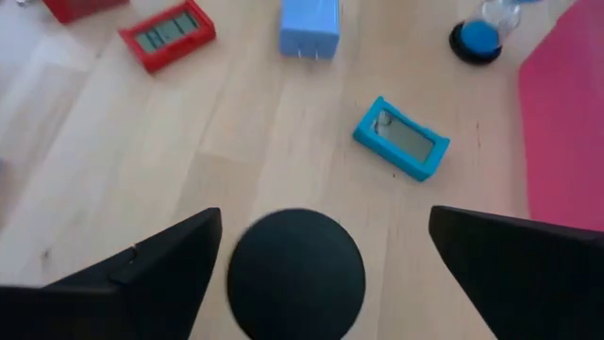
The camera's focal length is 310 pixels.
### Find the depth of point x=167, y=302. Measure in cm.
Roughly 7.3 cm

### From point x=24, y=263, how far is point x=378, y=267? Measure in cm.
Roughly 21.7 cm

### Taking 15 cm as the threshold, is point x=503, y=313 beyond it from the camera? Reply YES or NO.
NO

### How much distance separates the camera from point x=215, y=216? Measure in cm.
Roughly 10.4 cm

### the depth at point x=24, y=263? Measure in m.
Roughly 0.181 m

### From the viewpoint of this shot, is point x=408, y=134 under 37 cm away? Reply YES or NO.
YES

